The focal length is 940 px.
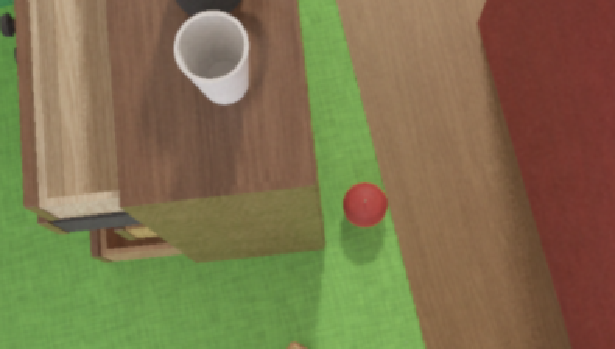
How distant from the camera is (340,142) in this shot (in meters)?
1.44

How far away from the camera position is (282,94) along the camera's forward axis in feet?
3.06

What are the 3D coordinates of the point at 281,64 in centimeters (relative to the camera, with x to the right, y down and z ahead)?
(-2.7, -10.9, 94.0)

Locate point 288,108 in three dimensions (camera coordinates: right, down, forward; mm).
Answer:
(-19, -65, 931)

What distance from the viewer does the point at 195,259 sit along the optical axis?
53.61 inches

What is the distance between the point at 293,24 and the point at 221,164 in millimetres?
159

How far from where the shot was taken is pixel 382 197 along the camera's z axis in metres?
1.36

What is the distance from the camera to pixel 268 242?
1.26 m

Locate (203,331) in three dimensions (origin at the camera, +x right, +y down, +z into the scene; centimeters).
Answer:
(-15.4, 23.2, 138.5)

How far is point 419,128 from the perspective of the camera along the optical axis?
2.16m

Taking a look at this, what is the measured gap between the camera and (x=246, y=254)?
136.9 cm

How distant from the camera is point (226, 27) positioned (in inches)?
33.95

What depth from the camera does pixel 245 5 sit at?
95.5 cm

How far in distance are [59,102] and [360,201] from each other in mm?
488
